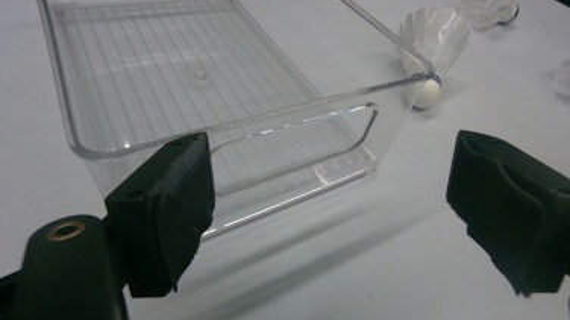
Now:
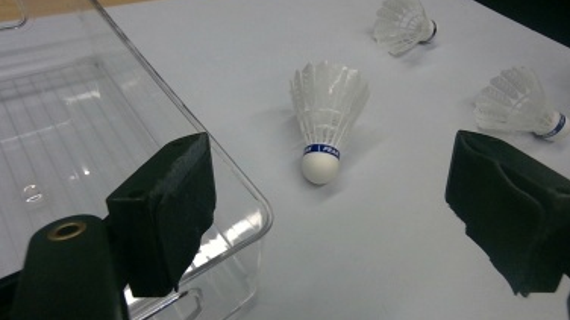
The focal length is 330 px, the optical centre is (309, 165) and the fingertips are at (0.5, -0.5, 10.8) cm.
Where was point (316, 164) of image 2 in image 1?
[422, 88]
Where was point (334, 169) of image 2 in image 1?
[436, 95]
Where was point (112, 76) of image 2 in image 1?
[247, 10]
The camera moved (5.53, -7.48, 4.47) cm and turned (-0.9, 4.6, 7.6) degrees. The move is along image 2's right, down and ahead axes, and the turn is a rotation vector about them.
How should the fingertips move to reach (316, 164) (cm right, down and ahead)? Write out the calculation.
Same point in image 1: (422, 88)
Lens distortion: small
Corrected for the turn = (422, 88) rotated by (0.9, -4.6, -7.6) degrees = (382, 72)
Parallax in y = 72 − 164 = -92 px
Pixels from centre = 72 − 165 = -93 px
Depth = (focal length × move down − pixels from centre × move ahead) / parallax = (330 × (-7.48) − (-93) × 4.47) / (-92) = (-2468.4 − (-415.71)) / (-92) = -2052.69 / (-92) = 22.3 cm
Right of the camera = (x − centre x) × depth / focal length = (316 − 309) × 22.3 / 330 = 0.5 cm
Down from the camera = (y − centre y) × depth / focal length = (164 − 165) × 22.3 / 330 = -0.1 cm
Offset = (right, down, depth) − fingertips = (0.5, -0.1, 22.3) − (0.5, -0.5, 10.8) = (0.0, 0.4, 11.5) cm
Between the fingers? no
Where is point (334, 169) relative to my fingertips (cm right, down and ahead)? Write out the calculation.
Same point in image 1: (436, 95)
Lens distortion: small
Corrected for the turn = (436, 95) rotated by (0.9, -4.6, -7.6) degrees = (397, 77)
Parallax in y = 77 − 169 = -92 px
Pixels from centre = 77 − 165 = -88 px
Depth = (focal length × move down − pixels from centre × move ahead) / parallax = (330 × (-7.48) − (-88) × 4.47) / (-92) = (-2468.4 − (-393.36)) / (-92) = -2075.04 / (-92) = 22.6 cm
Right of the camera = (x − centre x) × depth / focal length = (334 − 309) × 22.6 / 330 = 1.7 cm
Down from the camera = (y − centre y) × depth / focal length = (169 − 165) × 22.6 / 330 = 0.3 cm
Offset = (right, down, depth) − fingertips = (1.7, 0.3, 22.6) − (0.5, -0.5, 10.8) = (1.2, 0.8, 11.8) cm
Between the fingers? no
